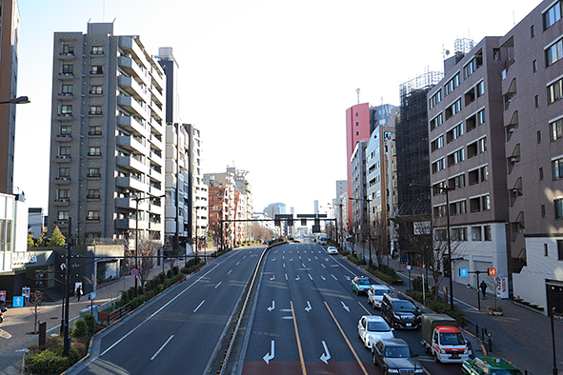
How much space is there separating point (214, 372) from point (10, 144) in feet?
182

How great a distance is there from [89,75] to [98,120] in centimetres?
686

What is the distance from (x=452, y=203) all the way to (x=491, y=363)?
38399mm

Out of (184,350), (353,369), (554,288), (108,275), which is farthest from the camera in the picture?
(108,275)

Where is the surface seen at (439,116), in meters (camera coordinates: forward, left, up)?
(56.89, -21.20, 9.51)

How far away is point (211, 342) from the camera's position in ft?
86.5

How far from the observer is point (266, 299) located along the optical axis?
131 feet

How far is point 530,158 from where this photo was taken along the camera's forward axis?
36.4 m

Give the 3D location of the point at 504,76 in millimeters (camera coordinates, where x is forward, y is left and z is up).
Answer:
(41730, -21932, 10918)

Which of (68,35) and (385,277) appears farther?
(68,35)

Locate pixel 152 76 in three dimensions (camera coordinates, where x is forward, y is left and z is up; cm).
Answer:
(7617, 2306, 1991)

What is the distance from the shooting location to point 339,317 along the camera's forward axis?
3242 centimetres

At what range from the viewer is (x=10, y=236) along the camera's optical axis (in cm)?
3823

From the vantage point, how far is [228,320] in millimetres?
32372

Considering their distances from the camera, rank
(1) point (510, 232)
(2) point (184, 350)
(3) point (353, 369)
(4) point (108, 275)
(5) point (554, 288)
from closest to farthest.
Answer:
(3) point (353, 369) → (2) point (184, 350) → (5) point (554, 288) → (1) point (510, 232) → (4) point (108, 275)

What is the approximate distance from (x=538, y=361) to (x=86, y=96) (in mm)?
62260

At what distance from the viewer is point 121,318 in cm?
3370

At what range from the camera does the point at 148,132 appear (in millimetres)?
73194

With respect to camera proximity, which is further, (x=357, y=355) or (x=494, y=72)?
(x=494, y=72)

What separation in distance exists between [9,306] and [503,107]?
173 ft

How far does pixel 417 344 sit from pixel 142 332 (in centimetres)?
1811

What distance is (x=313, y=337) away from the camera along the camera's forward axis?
87.9 feet
